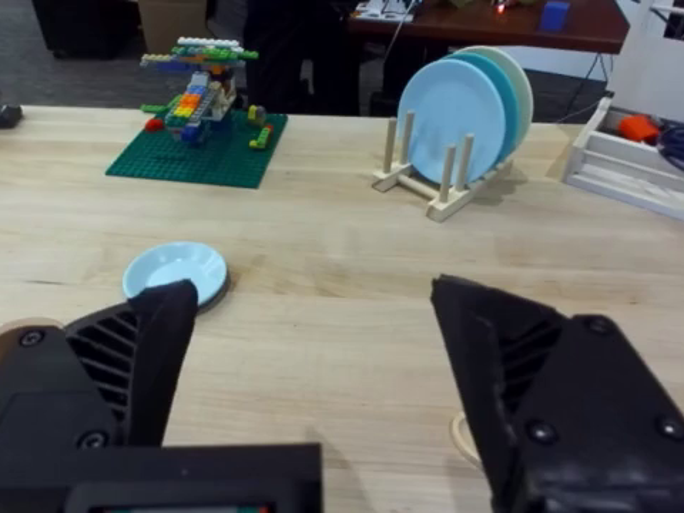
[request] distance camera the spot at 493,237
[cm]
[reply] Roughly 46.7 cm
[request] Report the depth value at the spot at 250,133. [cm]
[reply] Roughly 59.0 cm
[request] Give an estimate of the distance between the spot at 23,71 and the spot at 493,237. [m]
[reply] Roughly 2.773 m
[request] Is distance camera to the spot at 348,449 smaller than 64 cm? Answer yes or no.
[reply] Yes
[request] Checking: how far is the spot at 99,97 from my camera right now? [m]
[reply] Roughly 2.289 m
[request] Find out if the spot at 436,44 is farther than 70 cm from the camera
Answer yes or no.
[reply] Yes
